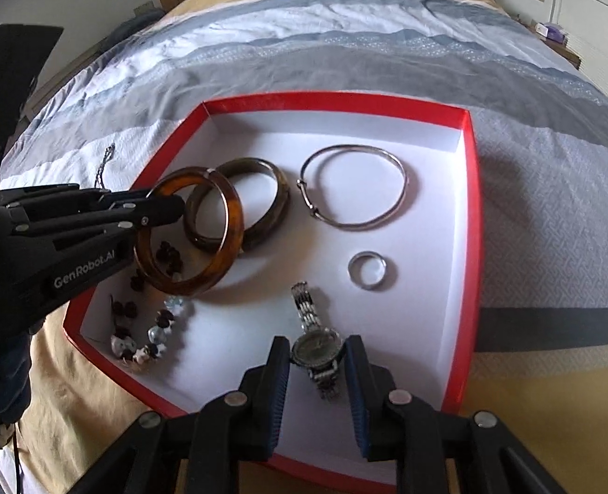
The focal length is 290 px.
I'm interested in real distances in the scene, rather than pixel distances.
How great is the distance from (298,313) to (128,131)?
1.020ft

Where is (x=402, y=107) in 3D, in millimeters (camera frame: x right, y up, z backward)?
(62, 92, -163)

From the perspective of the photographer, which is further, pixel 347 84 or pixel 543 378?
pixel 347 84

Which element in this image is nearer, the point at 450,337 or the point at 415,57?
the point at 450,337

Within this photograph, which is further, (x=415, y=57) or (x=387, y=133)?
(x=415, y=57)

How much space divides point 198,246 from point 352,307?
0.323ft

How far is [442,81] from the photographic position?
0.767 feet

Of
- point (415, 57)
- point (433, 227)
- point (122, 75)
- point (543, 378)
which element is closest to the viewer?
point (543, 378)

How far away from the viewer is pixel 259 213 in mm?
174

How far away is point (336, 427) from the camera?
10.8cm

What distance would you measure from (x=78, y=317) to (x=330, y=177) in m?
0.185

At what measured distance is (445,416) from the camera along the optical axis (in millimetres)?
65

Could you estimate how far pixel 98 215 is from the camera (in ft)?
0.356

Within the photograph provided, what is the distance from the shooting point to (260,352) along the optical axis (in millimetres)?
133

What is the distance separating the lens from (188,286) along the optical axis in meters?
0.141

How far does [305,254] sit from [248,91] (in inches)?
8.29

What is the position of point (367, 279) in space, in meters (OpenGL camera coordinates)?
(0.032, -0.016, -0.142)

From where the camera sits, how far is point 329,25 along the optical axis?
0.394 m

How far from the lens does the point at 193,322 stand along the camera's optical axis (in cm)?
14.6

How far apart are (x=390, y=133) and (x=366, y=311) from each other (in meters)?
0.124

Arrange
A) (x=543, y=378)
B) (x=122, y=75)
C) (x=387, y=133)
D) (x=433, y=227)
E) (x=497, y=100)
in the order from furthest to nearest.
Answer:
1. (x=122, y=75)
2. (x=497, y=100)
3. (x=387, y=133)
4. (x=433, y=227)
5. (x=543, y=378)

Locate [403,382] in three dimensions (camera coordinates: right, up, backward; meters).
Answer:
(0.045, -0.060, -0.113)

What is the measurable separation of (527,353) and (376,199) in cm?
12.2
